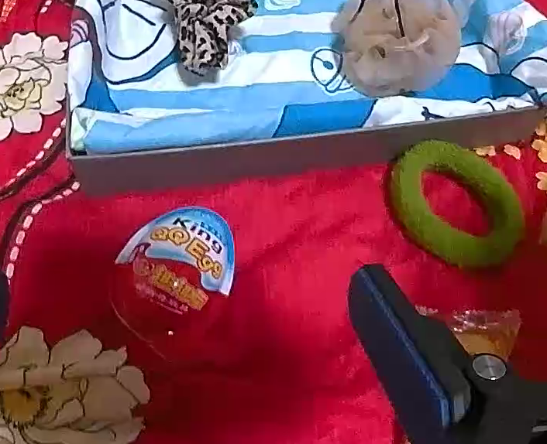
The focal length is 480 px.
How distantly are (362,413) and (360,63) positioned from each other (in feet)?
0.67

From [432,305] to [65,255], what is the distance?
18.6 centimetres

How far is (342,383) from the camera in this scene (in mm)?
213

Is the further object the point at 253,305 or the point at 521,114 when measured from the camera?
the point at 521,114

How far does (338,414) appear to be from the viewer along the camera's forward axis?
20.6 centimetres

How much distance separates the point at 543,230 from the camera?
253 millimetres

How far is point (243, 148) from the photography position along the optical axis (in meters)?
0.24

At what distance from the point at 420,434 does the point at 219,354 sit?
146 millimetres

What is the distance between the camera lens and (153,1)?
0.32 m

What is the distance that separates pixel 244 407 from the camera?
20.6 cm

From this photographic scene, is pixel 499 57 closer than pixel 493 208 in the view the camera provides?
No

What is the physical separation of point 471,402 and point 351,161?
0.20 metres

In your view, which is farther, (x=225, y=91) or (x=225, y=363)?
(x=225, y=91)

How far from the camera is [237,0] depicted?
273mm

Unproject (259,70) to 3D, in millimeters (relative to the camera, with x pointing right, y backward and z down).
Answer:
(-8, -297, -97)

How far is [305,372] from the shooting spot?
216 mm

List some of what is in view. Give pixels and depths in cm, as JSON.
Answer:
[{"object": "plush red blanket", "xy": [269, 421], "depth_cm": 20.3}, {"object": "crumpled leopard-print scrunchie", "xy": [203, 15], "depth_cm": 27.3}, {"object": "shallow rectangular grey tray", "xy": [307, 150], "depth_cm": 24.9}, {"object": "glossy egg-shaped toy", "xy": [176, 274], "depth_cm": 20.3}]

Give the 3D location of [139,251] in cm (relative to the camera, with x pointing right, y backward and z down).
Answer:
(-6.0, -21.0, 1.4)
